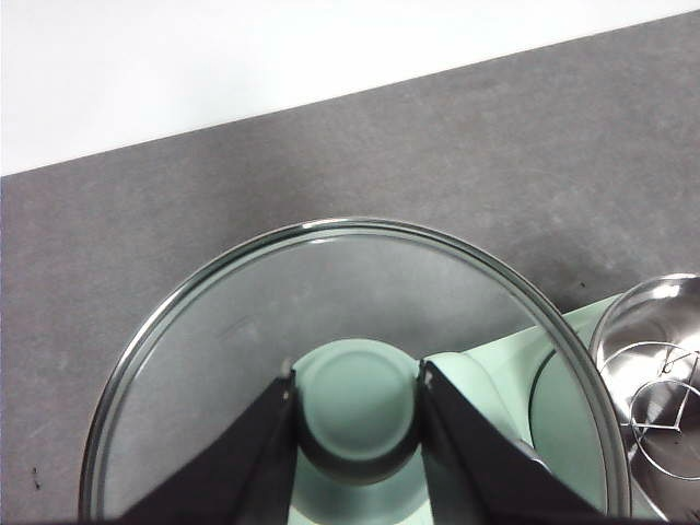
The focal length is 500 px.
1. Could you estimate how far pixel (451,97) is from the camera (cm)? Return JSON.
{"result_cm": 54.8}
2. Tell me how far it is between pixel (212,268) and pixel (314,72). (Unit: cm) Return JSON.
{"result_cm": 38.2}
3. What depth would a depth sensor at the camera report for pixel (35,141) (cm)? Return JSON.
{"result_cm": 44.6}
